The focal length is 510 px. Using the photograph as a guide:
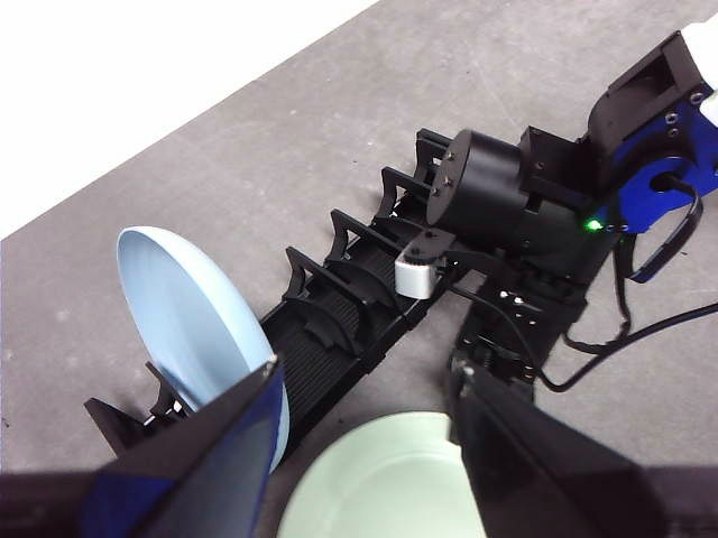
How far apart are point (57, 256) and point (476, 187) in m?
0.568

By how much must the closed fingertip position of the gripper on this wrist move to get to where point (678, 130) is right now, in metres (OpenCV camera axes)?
(0.137, -0.088, 0.093)

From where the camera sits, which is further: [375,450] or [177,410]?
[177,410]

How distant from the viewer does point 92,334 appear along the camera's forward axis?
542 millimetres

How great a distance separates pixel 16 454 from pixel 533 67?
74.3 centimetres

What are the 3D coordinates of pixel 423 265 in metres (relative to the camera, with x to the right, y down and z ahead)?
(0.033, -0.003, 0.301)

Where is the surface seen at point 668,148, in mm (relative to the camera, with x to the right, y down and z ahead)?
(137, -55, 234)

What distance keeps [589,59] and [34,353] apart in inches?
29.99

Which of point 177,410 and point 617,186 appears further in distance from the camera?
point 177,410

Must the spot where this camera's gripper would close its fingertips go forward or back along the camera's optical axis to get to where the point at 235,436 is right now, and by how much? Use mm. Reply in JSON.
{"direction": "back", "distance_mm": 39}

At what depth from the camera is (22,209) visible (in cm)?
66.2

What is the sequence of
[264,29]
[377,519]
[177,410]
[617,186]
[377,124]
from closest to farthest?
[617,186]
[377,519]
[177,410]
[377,124]
[264,29]

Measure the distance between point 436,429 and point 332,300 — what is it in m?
0.159

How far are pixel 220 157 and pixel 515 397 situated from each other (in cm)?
66.1

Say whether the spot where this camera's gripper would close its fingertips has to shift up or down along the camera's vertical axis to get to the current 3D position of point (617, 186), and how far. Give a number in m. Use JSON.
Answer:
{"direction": "up", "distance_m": 0.068}

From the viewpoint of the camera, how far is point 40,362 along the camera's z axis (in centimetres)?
53.1

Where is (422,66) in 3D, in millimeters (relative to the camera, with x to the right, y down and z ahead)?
(80, -298, 749)

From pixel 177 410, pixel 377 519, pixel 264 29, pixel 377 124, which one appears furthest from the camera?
pixel 264 29

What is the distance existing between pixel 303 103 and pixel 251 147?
110mm

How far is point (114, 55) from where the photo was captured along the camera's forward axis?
0.646m

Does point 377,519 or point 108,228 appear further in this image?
point 108,228

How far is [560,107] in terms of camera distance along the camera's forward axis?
0.636 meters

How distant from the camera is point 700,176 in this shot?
237 mm

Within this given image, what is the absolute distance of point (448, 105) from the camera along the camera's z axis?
677 mm

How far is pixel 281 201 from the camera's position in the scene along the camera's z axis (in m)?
0.618

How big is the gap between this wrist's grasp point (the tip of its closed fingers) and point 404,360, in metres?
0.331

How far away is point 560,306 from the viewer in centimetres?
29.9
